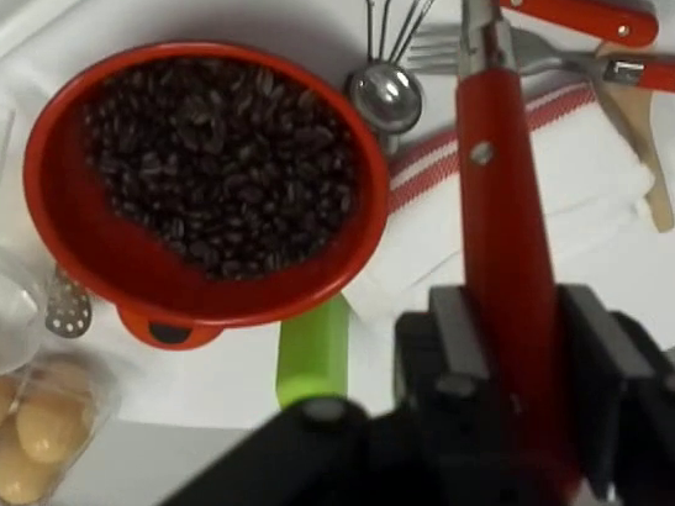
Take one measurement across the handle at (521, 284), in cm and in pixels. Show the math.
Actual span: about 1.5 cm
Endpoints: (469, 293), (553, 279)
Apparent span = sqrt((553 - 469)^2 + (293 - 279)^2) = 85 px
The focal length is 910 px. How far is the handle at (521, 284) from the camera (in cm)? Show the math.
Depth = focal length * actual span / apparent span = 910 * 1.5 / 85 = 16.1 cm
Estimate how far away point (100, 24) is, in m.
0.408
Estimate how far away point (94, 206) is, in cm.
44.4
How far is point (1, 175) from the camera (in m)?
0.430
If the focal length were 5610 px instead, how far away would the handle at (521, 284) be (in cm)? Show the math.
Depth = focal length * actual span / apparent span = 5610 * 1.5 / 85 = 99.0 cm
